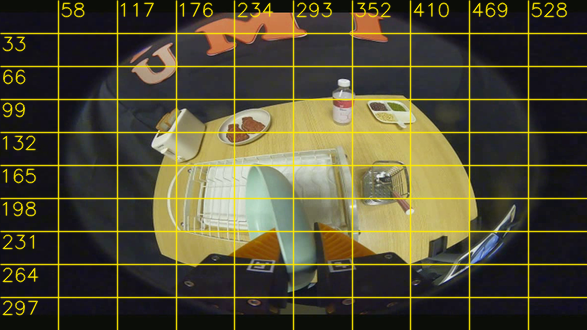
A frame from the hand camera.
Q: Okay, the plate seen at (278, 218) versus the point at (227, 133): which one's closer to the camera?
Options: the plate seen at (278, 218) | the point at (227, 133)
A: the plate seen at (278, 218)
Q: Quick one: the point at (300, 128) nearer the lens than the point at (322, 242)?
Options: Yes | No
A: No
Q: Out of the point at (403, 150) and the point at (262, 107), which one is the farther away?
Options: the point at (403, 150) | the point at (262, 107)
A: the point at (262, 107)
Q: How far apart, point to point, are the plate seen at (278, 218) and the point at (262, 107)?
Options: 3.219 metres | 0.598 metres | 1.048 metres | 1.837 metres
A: 0.598 metres
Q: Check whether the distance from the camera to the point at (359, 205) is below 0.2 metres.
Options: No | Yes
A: No
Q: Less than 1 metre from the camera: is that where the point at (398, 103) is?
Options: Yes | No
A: Yes
